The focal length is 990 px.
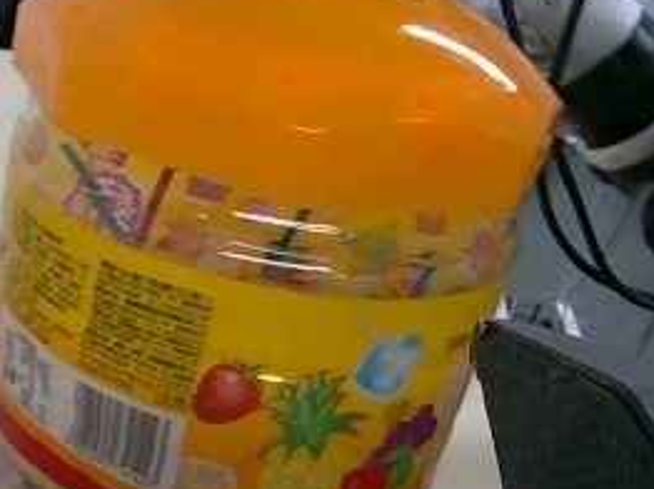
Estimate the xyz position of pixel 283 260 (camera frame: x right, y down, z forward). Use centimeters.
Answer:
(-0.9, 0.3, 20.4)

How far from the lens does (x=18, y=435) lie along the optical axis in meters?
0.238

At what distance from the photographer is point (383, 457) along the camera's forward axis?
0.234 m

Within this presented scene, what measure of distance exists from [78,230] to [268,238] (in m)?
0.043

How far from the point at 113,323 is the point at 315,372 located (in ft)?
0.149

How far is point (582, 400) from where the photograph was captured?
3.27 inches

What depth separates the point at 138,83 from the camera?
205mm

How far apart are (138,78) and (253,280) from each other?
0.049 m

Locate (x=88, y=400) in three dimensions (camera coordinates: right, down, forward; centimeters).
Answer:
(-5.5, 3.6, 22.2)

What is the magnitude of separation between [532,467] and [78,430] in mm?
155

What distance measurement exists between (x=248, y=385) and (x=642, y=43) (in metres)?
0.312

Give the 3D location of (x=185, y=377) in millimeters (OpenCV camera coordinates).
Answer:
(-31, 29, 213)

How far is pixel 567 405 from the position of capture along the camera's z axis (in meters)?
0.086

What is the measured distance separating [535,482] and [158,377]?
0.441 feet

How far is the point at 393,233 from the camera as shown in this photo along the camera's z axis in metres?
0.207

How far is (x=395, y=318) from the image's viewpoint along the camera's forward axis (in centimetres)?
21.5

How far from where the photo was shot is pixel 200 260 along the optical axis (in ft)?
0.672

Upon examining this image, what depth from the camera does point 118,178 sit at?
0.208 meters
